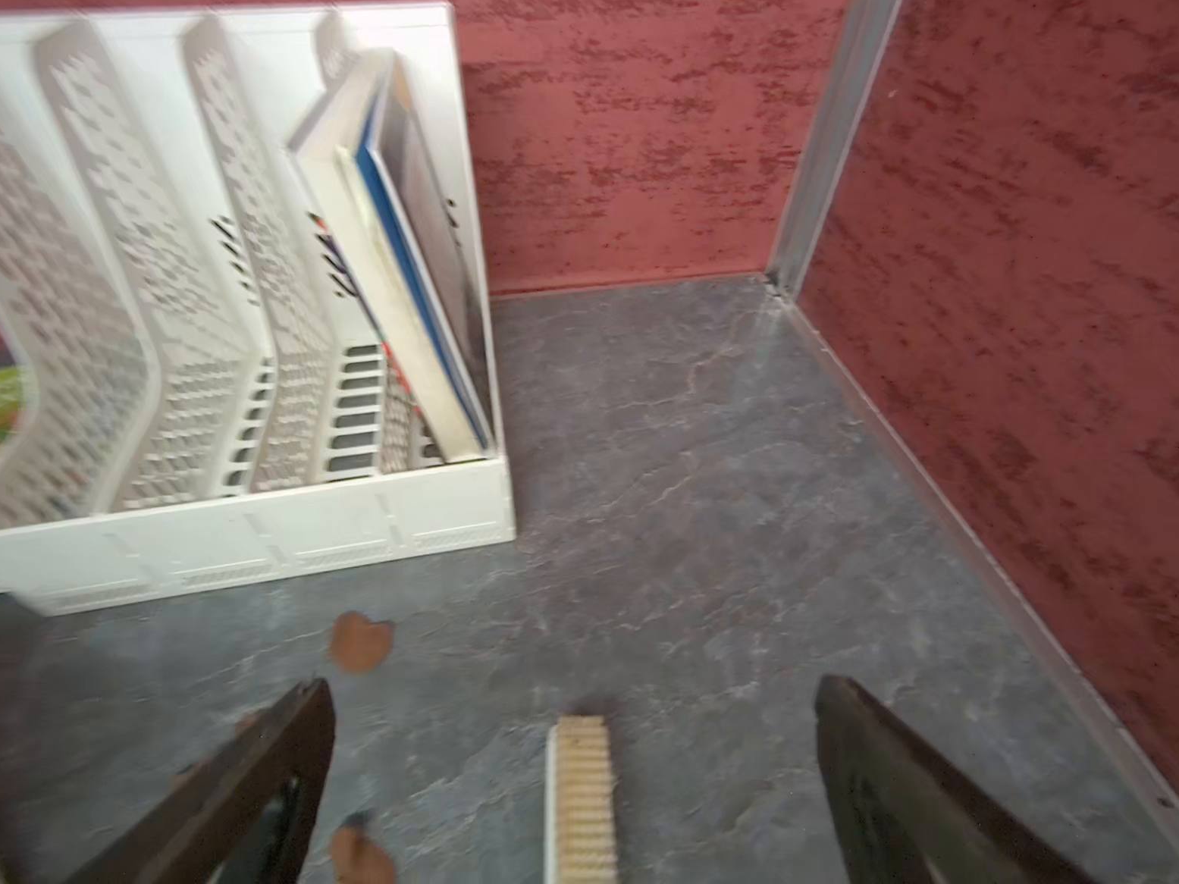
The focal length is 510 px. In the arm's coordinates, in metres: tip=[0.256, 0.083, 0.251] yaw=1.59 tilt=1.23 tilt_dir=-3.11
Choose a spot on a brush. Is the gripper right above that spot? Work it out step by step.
Brush: pixel (579, 794)
Going straight down, the gripper lands at: (583, 860)
Offset right in the picture ≈ -0.002 m
Offset up in the picture ≈ 0.025 m
Picture right, in the arm's axes = (cos(yaw), sin(yaw)) = (cos(1.59), sin(1.59)) = (-0.019, 1.000)
Picture up, in the arm's axes = (-sin(yaw), cos(yaw)) = (-1.000, -0.019)
Move = offset right × picture right + offset up × picture up = -0.002 × (-0.019, 1.000) + 0.025 × (-1.000, -0.019) = (-0.025, -0.002) m
New position = tip + move = (0.256, 0.083) + (-0.025, -0.002) = (0.231, 0.081) m
Distance to move = √((-0.025)² + (-0.002)²) = 0.025 m
Lined up (within 0.02 m)? 0.025 ≥ 0.02, so no
